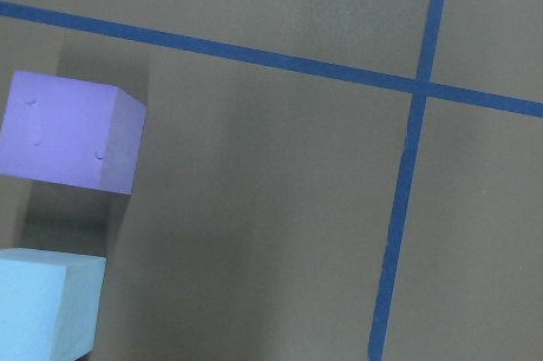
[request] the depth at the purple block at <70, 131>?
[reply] 30.9 cm
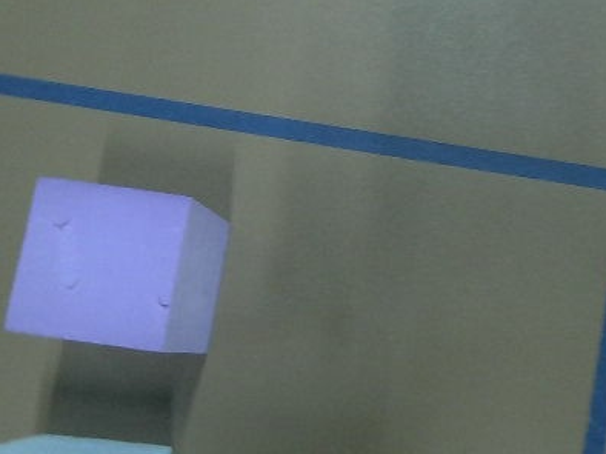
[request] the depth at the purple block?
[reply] 27.6 cm
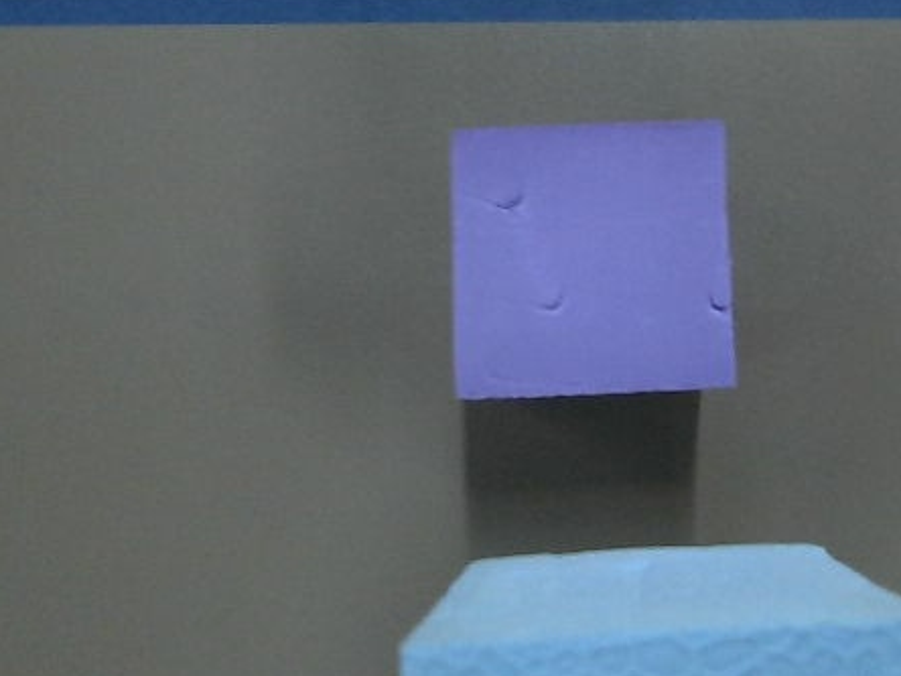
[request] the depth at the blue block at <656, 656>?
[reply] 11.4 cm
